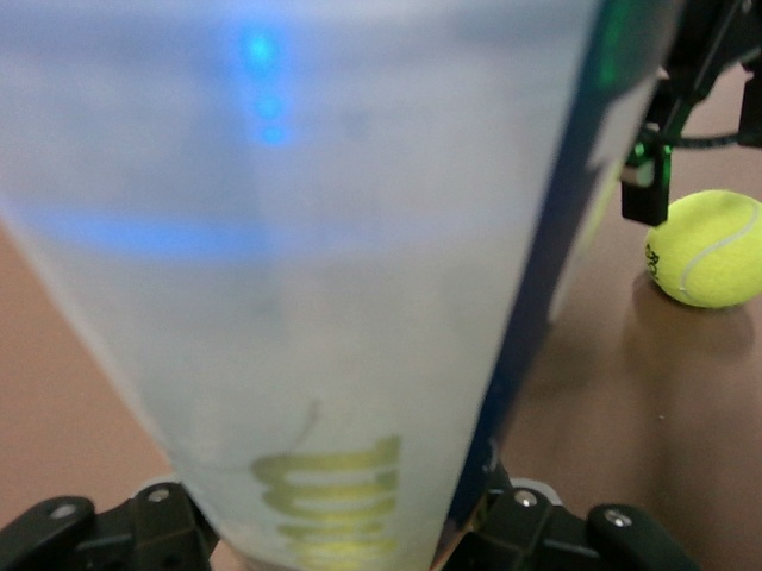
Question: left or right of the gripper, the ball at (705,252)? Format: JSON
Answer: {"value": "right"}

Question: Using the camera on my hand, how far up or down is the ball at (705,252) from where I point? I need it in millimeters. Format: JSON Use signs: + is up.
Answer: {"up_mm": 75}

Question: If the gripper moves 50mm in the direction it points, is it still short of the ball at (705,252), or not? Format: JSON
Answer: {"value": true}

